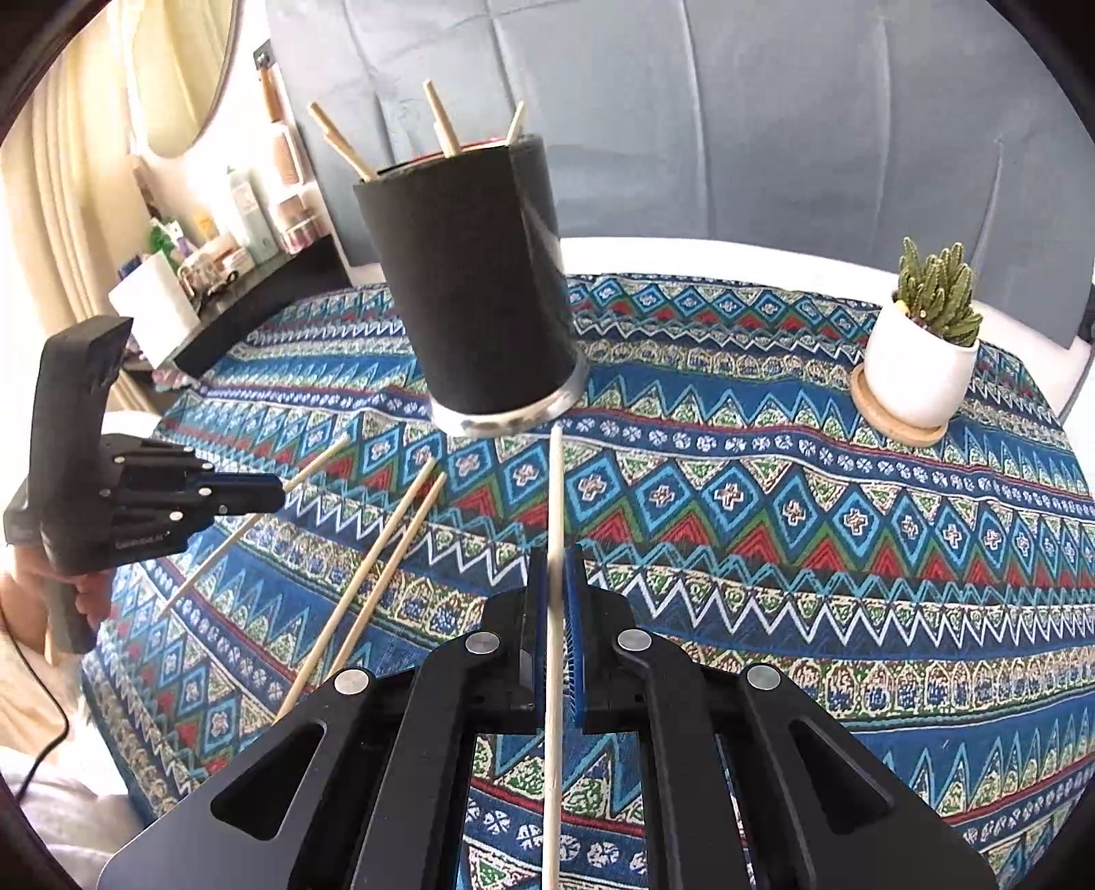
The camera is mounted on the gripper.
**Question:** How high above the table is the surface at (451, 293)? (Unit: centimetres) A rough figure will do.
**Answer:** 9

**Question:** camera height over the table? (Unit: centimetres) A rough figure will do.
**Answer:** 17

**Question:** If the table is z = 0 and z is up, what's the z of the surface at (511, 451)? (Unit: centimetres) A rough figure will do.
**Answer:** 0

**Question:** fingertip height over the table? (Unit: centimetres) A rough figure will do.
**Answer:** 6

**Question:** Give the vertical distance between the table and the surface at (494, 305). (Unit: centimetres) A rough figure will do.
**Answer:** 8

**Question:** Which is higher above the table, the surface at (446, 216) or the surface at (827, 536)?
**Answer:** surface at (446, 216)

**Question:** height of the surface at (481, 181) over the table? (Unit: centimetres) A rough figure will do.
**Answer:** 15

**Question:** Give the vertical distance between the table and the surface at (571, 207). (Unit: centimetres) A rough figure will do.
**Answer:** 5

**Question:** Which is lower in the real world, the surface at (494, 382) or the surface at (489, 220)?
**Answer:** surface at (494, 382)

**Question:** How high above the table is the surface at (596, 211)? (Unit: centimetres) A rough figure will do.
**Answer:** 4

